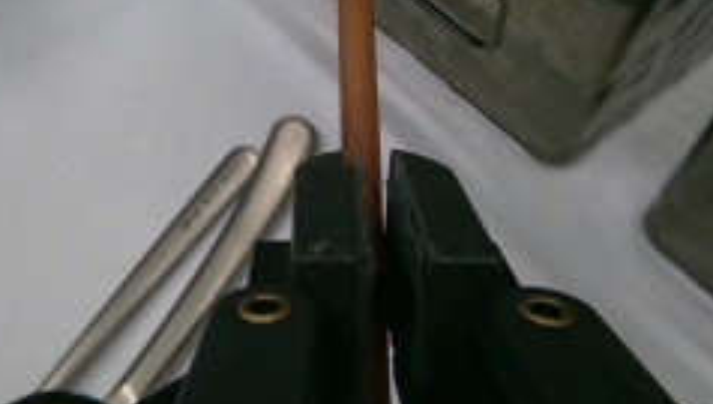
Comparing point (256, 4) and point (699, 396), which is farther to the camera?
point (256, 4)

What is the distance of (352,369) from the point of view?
0.244 ft

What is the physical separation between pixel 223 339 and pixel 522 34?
0.153 m

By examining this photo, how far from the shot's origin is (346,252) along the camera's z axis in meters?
0.073

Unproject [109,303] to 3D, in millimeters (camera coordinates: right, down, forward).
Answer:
(-78, 32, 201)

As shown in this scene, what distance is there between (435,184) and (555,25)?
106 millimetres

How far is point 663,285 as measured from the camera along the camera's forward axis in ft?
0.659

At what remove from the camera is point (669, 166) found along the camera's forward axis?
0.220 meters

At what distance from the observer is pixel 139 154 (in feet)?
0.760

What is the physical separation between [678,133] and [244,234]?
0.149 meters

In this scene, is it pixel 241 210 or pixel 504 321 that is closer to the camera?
pixel 504 321

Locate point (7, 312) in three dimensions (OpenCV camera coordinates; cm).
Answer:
(-11.2, 3.6, 20.3)

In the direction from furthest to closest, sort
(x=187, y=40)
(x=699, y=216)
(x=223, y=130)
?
(x=187, y=40) → (x=223, y=130) → (x=699, y=216)

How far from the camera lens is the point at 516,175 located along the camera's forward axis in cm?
22.0

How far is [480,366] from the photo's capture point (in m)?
0.073

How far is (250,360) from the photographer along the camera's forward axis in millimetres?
62

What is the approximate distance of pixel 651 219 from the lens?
7.91 inches

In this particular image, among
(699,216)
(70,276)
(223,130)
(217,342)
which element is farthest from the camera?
(223,130)

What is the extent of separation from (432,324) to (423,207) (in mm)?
16

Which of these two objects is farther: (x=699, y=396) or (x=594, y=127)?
(x=594, y=127)

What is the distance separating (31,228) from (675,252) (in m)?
0.206

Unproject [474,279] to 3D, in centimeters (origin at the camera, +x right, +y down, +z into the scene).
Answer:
(1.3, 0.9, 7.4)
